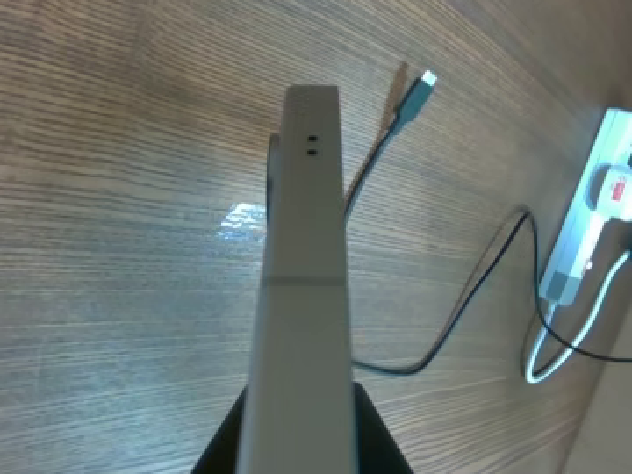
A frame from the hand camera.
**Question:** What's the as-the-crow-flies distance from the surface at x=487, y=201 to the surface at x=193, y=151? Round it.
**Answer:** About 28cm

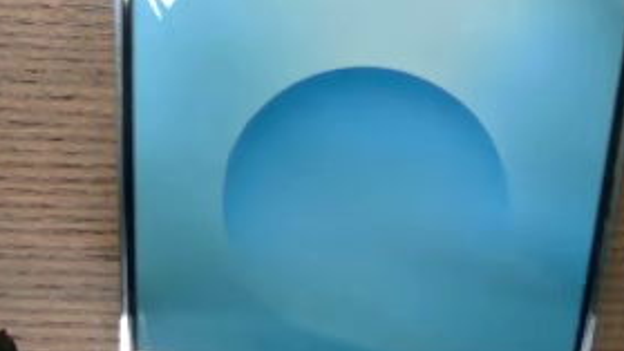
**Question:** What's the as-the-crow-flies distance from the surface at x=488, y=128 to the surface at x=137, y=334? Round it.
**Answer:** About 6cm

